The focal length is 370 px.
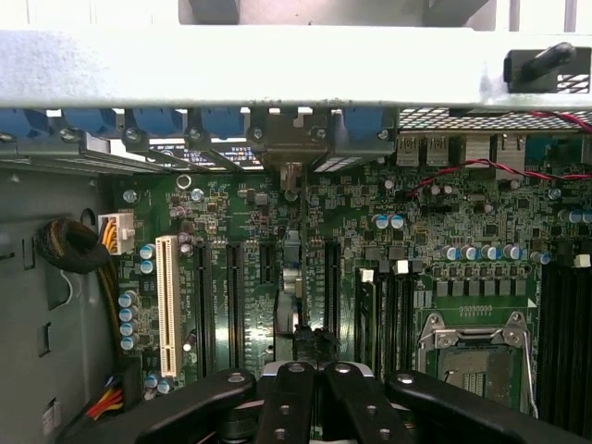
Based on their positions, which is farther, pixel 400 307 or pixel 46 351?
pixel 400 307

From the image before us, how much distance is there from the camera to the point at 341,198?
23.0cm

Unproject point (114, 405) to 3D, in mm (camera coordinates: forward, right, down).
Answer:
(205, -103, 102)

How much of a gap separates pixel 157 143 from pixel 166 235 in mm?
118

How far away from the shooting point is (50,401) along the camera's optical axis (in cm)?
17.5

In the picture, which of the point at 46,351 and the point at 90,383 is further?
the point at 90,383

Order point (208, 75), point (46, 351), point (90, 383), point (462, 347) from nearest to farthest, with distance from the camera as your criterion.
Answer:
1. point (208, 75)
2. point (46, 351)
3. point (90, 383)
4. point (462, 347)

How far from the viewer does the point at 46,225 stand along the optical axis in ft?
0.556

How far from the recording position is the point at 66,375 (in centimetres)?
18.7

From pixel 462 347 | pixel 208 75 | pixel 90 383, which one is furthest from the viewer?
pixel 462 347

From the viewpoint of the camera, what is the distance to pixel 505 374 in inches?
9.51

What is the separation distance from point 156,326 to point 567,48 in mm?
237

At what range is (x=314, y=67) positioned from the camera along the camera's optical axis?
0.252 feet

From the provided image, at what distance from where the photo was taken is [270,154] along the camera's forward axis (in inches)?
4.95

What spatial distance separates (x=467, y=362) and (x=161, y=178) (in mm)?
231

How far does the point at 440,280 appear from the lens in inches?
9.25

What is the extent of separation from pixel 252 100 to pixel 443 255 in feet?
0.632

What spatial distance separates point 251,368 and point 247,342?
0.018 metres

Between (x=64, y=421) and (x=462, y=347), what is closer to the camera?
(x=64, y=421)

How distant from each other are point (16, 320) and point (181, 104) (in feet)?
0.455

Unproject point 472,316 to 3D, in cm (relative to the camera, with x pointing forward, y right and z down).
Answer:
(23.8, 11.7, 6.0)

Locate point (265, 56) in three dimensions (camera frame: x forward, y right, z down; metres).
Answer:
(0.076, -0.006, -0.036)

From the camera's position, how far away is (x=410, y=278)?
0.750 feet
